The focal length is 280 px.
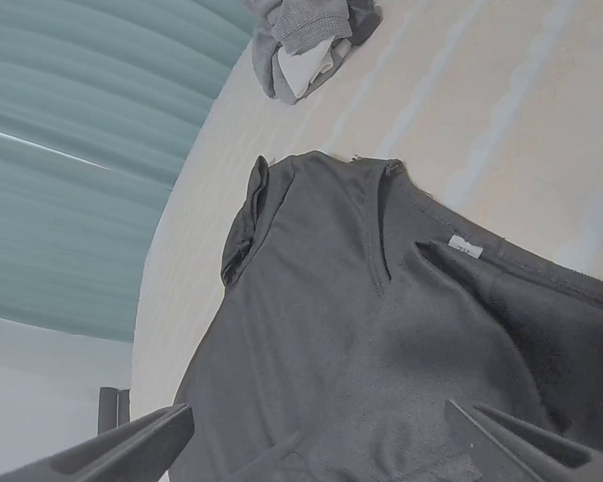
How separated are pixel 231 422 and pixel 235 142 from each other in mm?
516

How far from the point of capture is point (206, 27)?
3.825ft

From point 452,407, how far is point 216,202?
20.77 inches

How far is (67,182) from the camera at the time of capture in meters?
1.339

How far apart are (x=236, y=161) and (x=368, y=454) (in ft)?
1.646

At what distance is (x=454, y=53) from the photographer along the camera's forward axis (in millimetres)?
177

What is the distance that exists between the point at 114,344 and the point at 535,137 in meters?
2.942

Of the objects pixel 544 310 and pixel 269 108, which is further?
pixel 269 108

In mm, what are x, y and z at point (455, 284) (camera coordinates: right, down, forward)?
(79, 22, 130)

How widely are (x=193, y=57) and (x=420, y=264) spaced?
5.133 feet

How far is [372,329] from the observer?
0.533 feet

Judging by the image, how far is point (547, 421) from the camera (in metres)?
0.074

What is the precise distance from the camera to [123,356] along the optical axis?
2.142m

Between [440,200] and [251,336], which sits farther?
[251,336]

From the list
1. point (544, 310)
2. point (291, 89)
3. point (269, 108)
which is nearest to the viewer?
point (544, 310)

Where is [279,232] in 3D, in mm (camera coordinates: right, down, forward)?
(-23, -9, 288)

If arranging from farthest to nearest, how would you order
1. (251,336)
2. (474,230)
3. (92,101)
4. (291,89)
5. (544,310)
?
(92,101), (291,89), (251,336), (474,230), (544,310)

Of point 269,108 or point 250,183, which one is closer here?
point 250,183

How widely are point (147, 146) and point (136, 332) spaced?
0.992m

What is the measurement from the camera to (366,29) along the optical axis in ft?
0.908

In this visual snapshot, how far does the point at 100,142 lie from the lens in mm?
1299

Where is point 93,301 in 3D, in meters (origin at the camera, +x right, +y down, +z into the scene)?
(-1.670, 0.452, 1.886)

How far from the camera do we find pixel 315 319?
20.8cm
